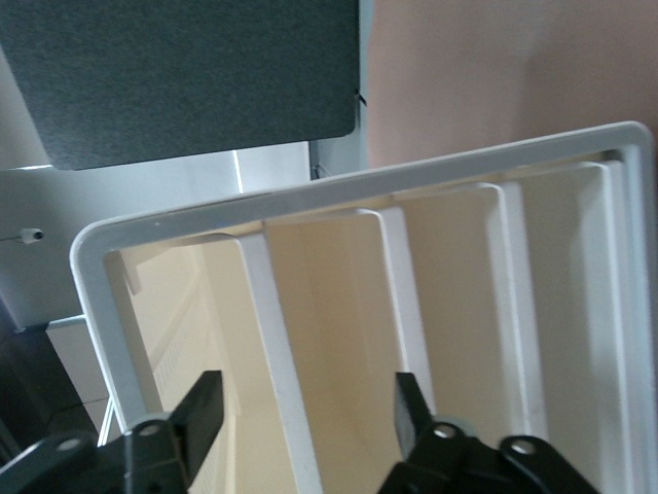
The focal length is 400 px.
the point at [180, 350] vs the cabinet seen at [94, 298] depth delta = 10.8 cm
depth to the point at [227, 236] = 17.2 cm
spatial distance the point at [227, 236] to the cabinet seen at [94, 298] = 5.8 cm
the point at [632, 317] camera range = 23.3 cm
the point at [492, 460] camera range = 10.7 cm
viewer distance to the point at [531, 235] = 23.0 cm
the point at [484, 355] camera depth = 24.5 cm
